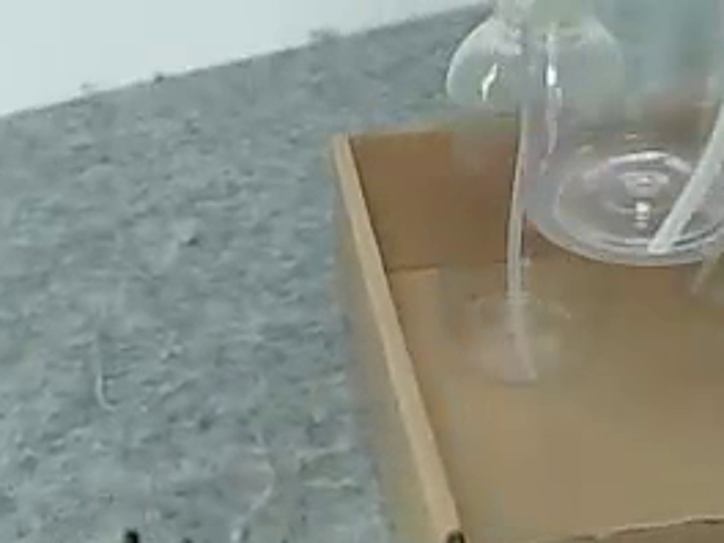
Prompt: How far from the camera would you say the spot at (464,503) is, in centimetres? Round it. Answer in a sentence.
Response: The depth of the spot at (464,503) is 28 centimetres.

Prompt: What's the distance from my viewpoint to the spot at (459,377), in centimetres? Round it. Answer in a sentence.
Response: The range from the camera to the spot at (459,377) is 31 centimetres.

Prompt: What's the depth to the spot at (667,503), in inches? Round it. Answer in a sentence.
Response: The spot at (667,503) sits 11 inches from the camera.

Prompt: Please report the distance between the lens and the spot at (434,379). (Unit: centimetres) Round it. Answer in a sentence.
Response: The spot at (434,379) sits 31 centimetres from the camera.

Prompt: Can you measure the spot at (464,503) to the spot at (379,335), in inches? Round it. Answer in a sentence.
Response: The Euclidean distance from the spot at (464,503) to the spot at (379,335) measures 2 inches.

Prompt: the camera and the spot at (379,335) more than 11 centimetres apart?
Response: yes

